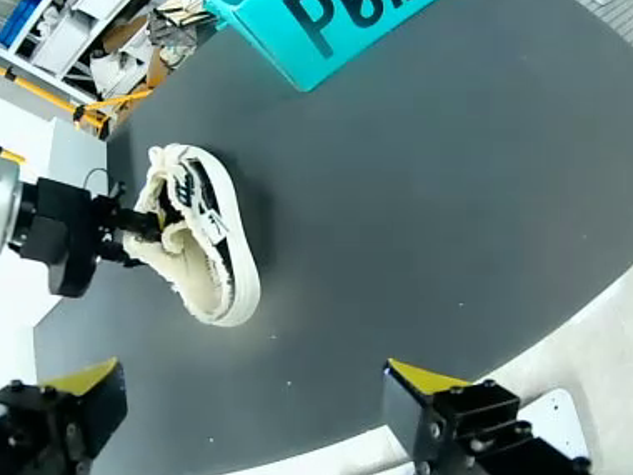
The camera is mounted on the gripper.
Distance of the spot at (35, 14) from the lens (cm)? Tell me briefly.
It's roughly 128.6 cm from the lens.
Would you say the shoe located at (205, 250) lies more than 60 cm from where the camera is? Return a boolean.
false
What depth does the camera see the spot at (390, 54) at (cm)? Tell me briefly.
About 38.7 cm.
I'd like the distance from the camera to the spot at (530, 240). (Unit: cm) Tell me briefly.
Estimated at 26.9 cm.
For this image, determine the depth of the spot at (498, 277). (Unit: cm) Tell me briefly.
Maybe 27.4 cm.
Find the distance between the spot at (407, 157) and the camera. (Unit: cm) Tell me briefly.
The depth is 34.2 cm.
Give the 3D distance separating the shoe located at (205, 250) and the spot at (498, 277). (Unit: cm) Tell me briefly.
Estimated: 28.3 cm.
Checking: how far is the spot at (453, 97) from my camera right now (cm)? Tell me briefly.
Depth: 33.6 cm.
